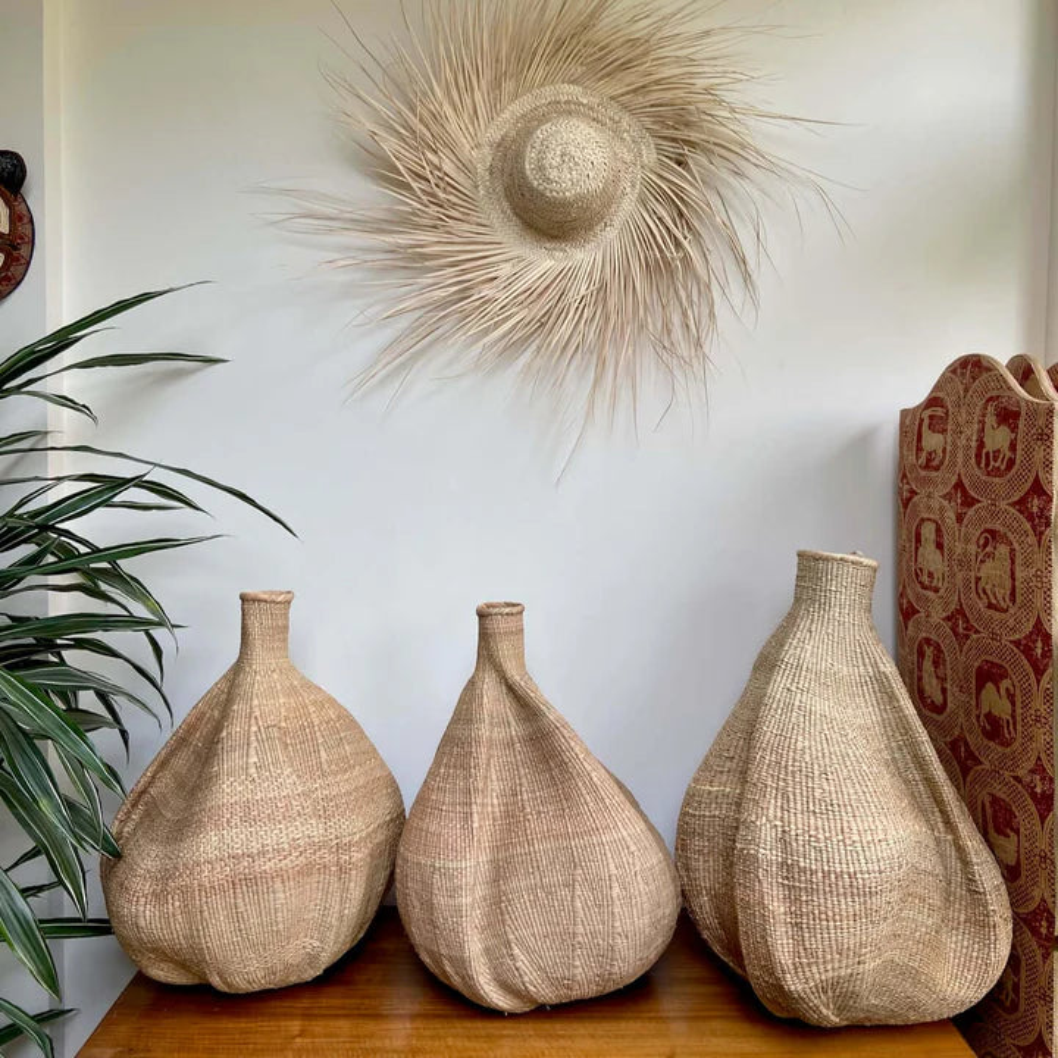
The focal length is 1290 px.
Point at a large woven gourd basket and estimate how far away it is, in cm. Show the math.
Position in the image: (839, 829)
Edges: (800, 556), (879, 1023)
Apparent size = sqrt((879 - 800)^2 + (1023 - 556)^2) = 474 px
Actual size: about 55.7 cm
Depth = focal length * actual size / apparent size = 1290 * 55.7 / 474 = 151.6 cm
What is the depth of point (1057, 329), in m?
1.785
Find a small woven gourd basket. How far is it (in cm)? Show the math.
Position in the image: (529, 850)
Edges: (479, 609), (562, 1002)
Apparent size = sqrt((562 - 479)^2 + (1002 - 609)^2) = 402 px
Actual size: about 47.9 cm
Depth = focal length * actual size / apparent size = 1290 * 47.9 / 402 = 153.7 cm
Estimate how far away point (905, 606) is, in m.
1.778
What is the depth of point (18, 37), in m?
1.837
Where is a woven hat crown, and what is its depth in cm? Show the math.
Position in the image: (562, 168)
Edges: (492, 221), (631, 116)
Apparent size = sqrt((631 - 492)^2 + (221 - 116)^2) = 174 px
Actual size: about 24.0 cm
Depth = focal length * actual size / apparent size = 1290 * 24.0 / 174 = 177.9 cm
